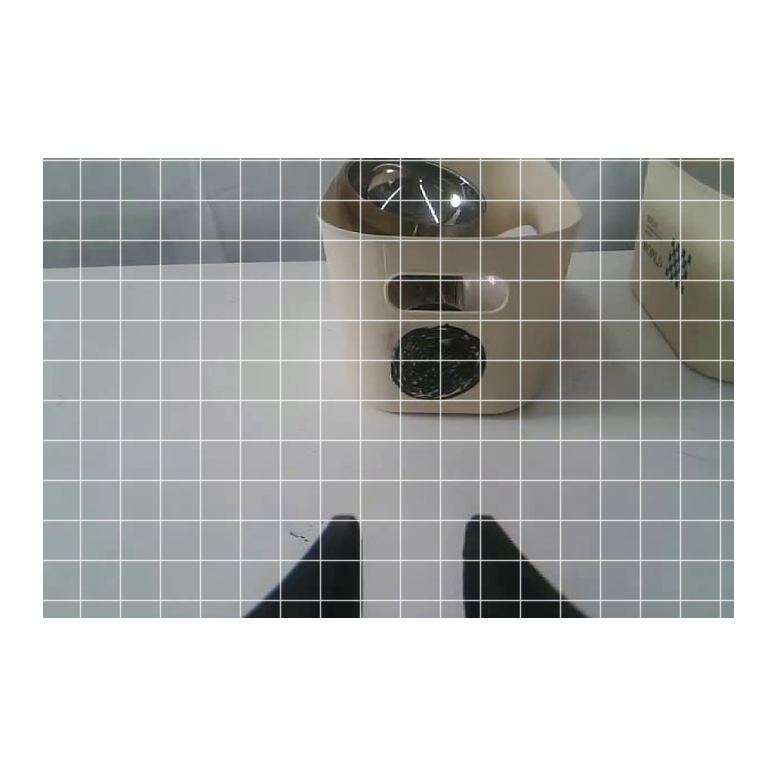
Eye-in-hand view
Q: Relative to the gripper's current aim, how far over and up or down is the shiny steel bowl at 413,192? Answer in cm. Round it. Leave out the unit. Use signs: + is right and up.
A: (1, 7)
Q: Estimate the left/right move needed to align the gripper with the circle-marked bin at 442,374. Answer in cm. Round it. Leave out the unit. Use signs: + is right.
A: 2
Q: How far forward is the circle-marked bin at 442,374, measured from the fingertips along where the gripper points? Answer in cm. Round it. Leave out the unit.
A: 27
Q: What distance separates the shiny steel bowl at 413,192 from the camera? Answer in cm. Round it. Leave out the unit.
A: 48
